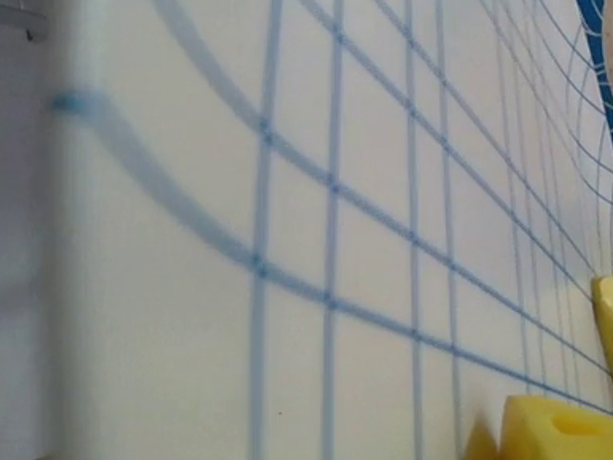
The camera is separated from pixel (x=459, y=349) by 91 mm.
When pixel (x=531, y=123) and pixel (x=24, y=237) are compared by camera distance, the farther is pixel (x=24, y=237).
Along the camera's viewing axis, pixel (x=519, y=177) is 135 mm out.
Pixel (x=515, y=303) appears at a camera distance of 117 mm.
From the look of it, pixel (x=519, y=263) is 123 mm from the camera.
The distance between the camera and pixel (x=414, y=414) comes out to 76 mm.
